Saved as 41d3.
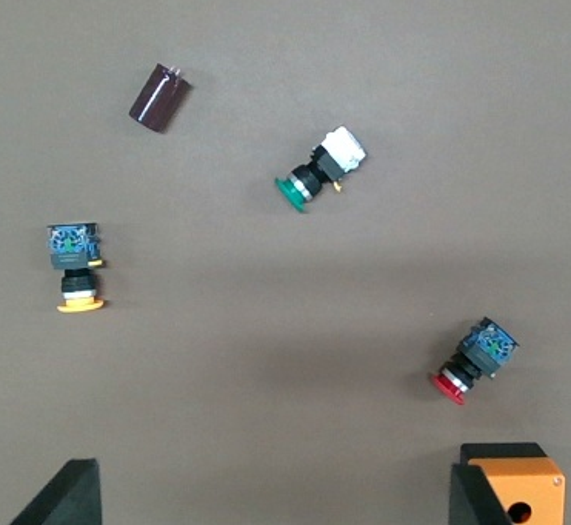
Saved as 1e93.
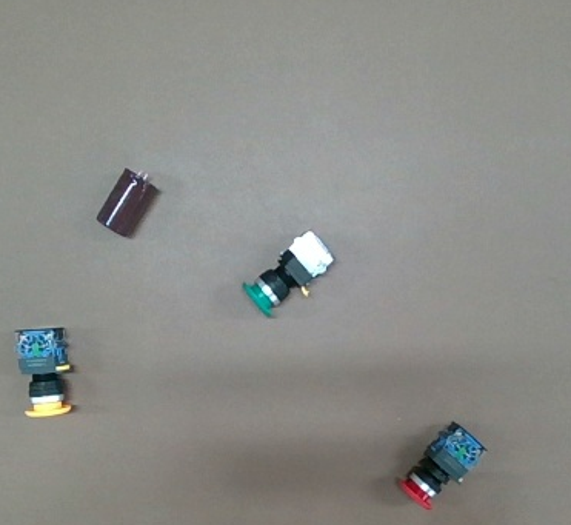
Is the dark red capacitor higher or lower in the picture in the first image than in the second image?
Higher

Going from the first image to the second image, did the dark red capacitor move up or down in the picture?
Down

